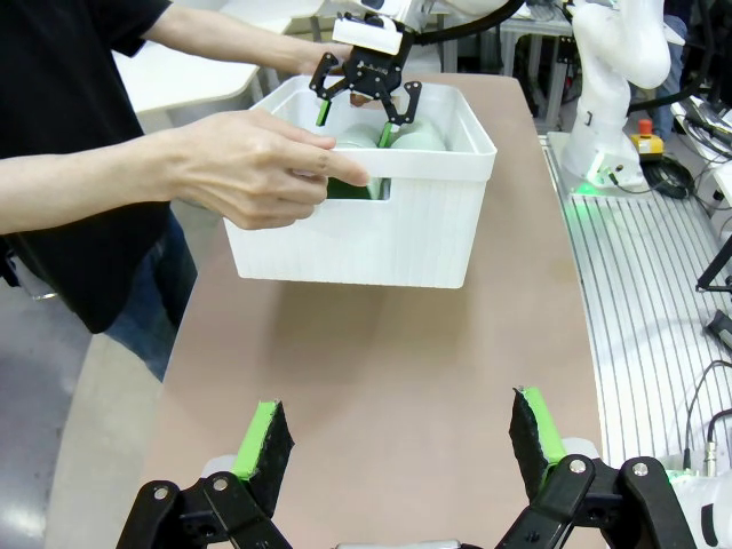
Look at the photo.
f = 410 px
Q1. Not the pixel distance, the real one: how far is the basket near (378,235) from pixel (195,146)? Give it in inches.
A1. About 8.1 in.

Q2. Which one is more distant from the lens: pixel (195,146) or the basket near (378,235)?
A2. The basket near (378,235).

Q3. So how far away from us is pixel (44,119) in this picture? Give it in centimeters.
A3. About 37.9 cm.

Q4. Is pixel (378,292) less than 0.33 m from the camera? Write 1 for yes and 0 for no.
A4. 0

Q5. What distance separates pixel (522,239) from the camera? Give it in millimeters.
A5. About 633 mm.

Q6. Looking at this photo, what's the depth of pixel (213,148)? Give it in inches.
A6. About 10.6 in.

